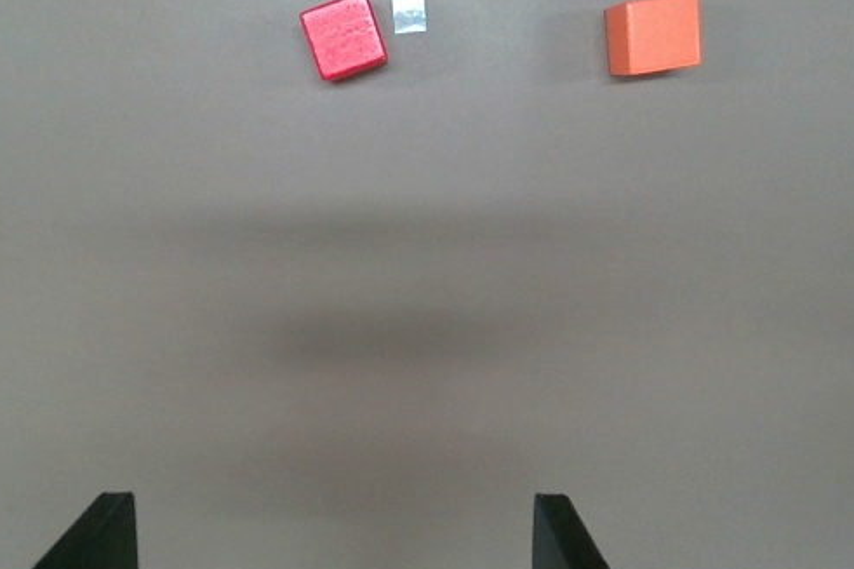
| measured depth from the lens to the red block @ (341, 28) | 18.7 inches |
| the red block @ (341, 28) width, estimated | 1.9 inches |
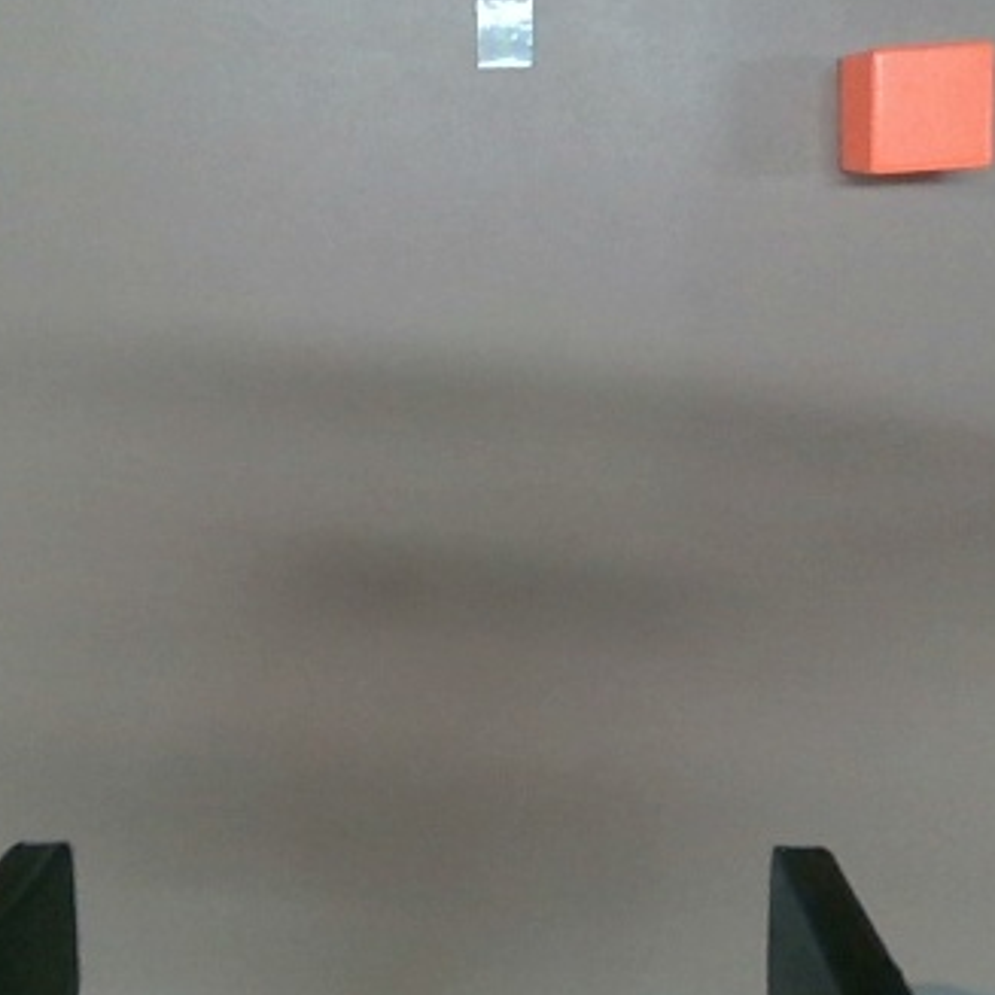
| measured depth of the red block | 18.4 inches |
